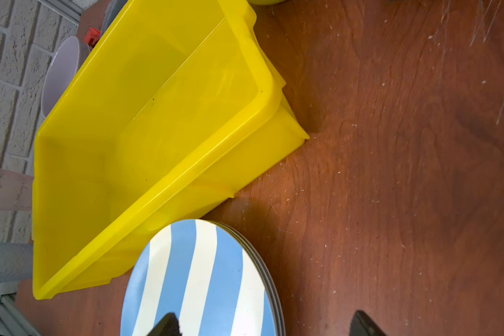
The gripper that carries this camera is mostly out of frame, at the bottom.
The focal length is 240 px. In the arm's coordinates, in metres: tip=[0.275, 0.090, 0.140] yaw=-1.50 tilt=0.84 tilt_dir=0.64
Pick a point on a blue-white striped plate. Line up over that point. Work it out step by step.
Blue-white striped plate: at (208, 305)
Where the gripper would land: (341, 279)
Gap right in the image ≈ -0.126 m
Gap up in the image ≈ -0.028 m
Image right, in the arm's axes = (cos(yaw), sin(yaw)) = (cos(-1.50), sin(-1.50)) = (0.071, -0.997)
Image up, in the arm's axes = (-sin(yaw), cos(yaw)) = (0.997, 0.071)
Move = gap right * image right + gap up * image up = -0.126 * (0.071, -0.997) + (-0.028) * (0.997, 0.071) = (-0.037, 0.124) m
Goal = tip + move = (0.275, 0.090) + (-0.037, 0.124) = (0.238, 0.214) m
Length of the move = sqrt((-0.037)^2 + 0.124^2) = 0.129 m
Already lined up (within 0.02 m)? 0.129 >= 0.02, so no
